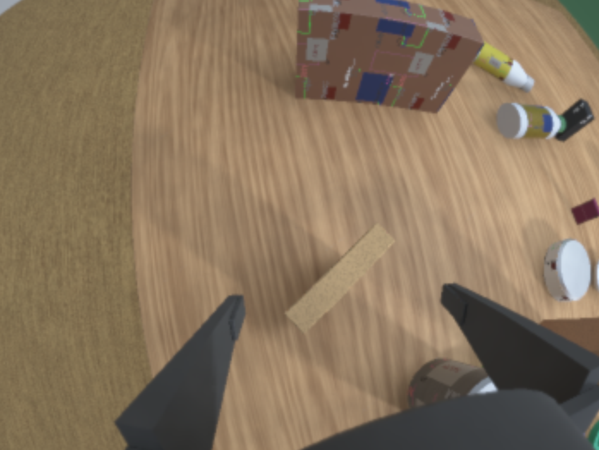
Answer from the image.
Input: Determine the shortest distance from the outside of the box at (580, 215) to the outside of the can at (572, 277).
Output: 5.5 cm.
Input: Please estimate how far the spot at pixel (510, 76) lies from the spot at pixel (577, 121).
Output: 13.4 cm.
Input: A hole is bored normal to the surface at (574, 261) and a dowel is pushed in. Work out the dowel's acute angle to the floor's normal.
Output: 0°.
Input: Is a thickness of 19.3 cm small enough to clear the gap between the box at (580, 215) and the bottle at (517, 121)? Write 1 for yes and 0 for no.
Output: 0
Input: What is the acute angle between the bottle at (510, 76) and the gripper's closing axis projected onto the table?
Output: 28°.
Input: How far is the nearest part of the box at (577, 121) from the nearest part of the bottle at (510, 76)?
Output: 6.9 cm.
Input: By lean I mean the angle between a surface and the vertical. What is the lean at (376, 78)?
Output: 0°.
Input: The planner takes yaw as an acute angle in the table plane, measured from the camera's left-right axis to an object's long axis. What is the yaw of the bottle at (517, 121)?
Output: 11°.
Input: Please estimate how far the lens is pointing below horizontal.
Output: 74°.
